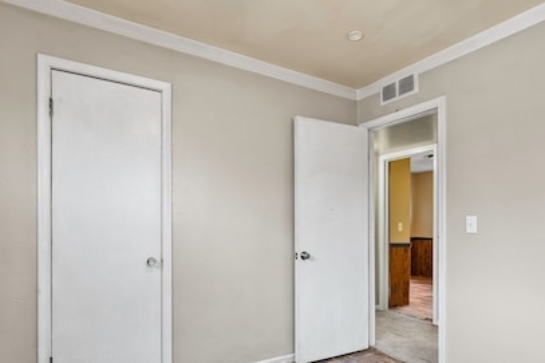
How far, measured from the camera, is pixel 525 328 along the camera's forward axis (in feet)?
7.13

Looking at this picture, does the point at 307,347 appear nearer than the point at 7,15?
No

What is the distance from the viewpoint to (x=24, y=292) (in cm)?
223

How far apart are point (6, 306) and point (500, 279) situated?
3089 millimetres

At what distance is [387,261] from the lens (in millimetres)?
4914

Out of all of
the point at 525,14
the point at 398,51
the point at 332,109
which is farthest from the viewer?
the point at 332,109

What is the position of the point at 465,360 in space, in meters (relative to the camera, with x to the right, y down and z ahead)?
(1.43, 1.32, 2.50)

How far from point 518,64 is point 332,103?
5.25 ft

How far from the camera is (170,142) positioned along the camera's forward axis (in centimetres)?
272

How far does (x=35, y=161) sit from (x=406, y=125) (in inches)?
134

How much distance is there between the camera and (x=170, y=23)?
260 cm

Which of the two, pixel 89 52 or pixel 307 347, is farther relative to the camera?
pixel 307 347

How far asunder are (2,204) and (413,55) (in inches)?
118

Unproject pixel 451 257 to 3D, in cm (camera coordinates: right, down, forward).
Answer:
(138, 58, 264)

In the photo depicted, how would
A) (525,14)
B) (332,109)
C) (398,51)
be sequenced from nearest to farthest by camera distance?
(525,14) < (398,51) < (332,109)

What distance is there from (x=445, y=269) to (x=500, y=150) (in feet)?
3.17

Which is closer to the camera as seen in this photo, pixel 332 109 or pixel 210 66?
pixel 210 66

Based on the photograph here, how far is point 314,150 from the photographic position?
324cm

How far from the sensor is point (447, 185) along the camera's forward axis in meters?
2.72

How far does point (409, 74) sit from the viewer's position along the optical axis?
310 cm

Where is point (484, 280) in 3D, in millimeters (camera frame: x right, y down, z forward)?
(1507, 705, 2433)

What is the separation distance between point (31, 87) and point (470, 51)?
2.93 meters

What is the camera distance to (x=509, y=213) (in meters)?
2.31
